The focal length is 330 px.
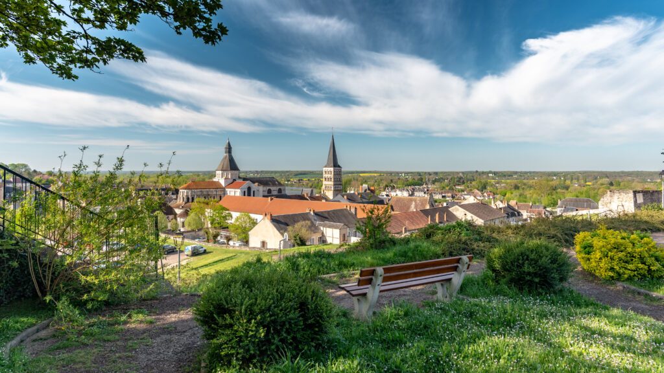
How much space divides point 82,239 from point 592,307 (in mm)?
8010

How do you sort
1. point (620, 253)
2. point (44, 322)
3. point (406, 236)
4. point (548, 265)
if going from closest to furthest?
point (44, 322) < point (548, 265) < point (620, 253) < point (406, 236)

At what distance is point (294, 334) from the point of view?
3.24 metres

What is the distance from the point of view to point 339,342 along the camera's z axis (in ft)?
11.8

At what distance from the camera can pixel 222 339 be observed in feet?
10.2

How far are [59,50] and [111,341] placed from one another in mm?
3831

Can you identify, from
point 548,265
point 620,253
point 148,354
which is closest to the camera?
point 148,354

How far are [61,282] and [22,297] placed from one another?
1.85 feet

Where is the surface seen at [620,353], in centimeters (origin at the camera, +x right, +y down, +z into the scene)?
(299, 173, 343)

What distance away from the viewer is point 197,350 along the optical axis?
381 cm

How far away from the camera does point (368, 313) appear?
14.9ft

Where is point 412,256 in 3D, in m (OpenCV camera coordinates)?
(2.08, 1.81, 8.53)

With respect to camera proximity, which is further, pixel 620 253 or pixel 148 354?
pixel 620 253

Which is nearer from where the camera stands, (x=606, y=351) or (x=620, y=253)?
(x=606, y=351)

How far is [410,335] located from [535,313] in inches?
80.7

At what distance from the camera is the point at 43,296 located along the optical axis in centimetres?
500

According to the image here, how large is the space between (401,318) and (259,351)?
6.54ft

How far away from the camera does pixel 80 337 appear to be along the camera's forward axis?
4148 millimetres

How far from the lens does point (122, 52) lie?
4625 millimetres

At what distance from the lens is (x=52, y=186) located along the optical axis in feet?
17.2

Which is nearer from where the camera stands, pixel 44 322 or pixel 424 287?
pixel 44 322

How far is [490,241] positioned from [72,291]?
10325 mm

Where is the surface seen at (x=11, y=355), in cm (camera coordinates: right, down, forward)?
(-322, 170, 333)
